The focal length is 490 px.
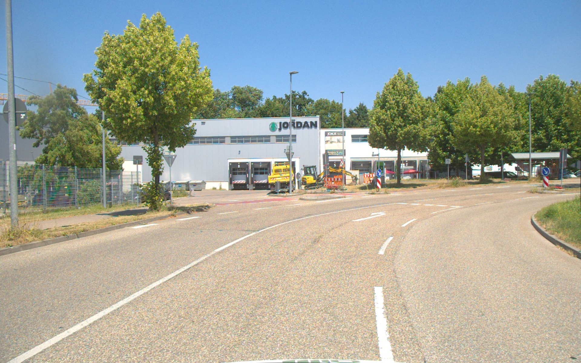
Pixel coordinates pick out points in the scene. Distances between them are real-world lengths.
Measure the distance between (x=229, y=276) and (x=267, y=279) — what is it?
0.64 meters

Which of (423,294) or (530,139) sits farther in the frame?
(530,139)

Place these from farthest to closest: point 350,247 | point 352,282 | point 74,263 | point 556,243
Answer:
point 556,243 → point 350,247 → point 74,263 → point 352,282

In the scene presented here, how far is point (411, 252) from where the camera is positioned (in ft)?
32.7

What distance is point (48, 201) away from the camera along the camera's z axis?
70.4 ft

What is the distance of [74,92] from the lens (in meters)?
38.0

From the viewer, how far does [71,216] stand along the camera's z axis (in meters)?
19.8

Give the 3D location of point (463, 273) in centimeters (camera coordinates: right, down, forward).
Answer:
(267, 144, 774)

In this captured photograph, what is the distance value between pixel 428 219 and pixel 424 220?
1.70ft

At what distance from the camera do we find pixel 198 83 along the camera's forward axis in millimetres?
19187

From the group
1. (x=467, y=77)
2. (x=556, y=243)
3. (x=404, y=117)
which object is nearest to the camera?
(x=556, y=243)

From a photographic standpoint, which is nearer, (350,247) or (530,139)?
(350,247)

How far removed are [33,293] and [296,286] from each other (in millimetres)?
3433

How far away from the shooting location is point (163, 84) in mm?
20531

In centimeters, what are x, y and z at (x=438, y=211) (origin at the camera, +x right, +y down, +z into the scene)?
(616, 137, 2105)

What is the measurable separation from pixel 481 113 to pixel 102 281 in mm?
42709

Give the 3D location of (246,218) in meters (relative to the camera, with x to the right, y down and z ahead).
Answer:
(-1.79, 1.38, 17.84)

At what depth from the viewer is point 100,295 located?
250 inches

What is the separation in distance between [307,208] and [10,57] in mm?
14313

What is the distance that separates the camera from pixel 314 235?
506 inches

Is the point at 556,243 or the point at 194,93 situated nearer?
the point at 556,243

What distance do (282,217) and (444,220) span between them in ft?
19.2

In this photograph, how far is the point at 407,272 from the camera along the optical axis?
313 inches
